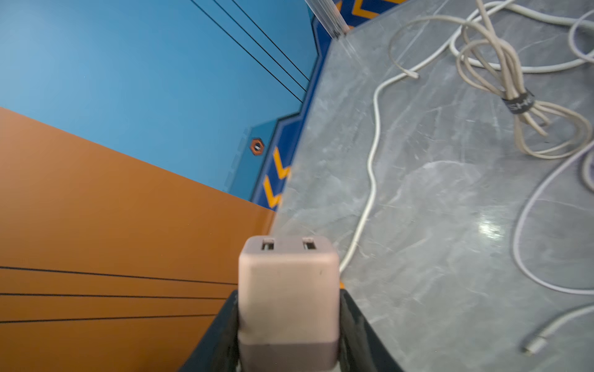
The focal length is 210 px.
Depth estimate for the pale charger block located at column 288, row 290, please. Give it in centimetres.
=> about 7.8 cm
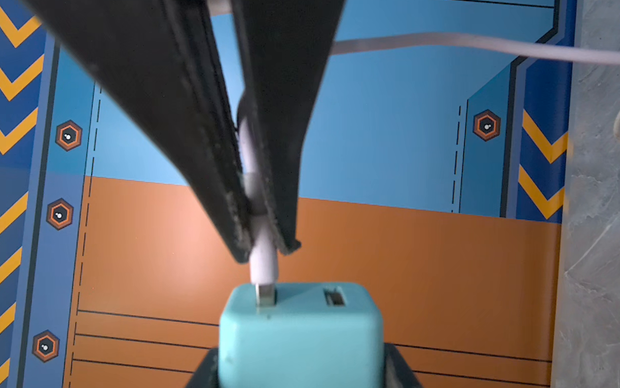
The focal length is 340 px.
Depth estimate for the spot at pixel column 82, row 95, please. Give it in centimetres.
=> about 53.3 cm
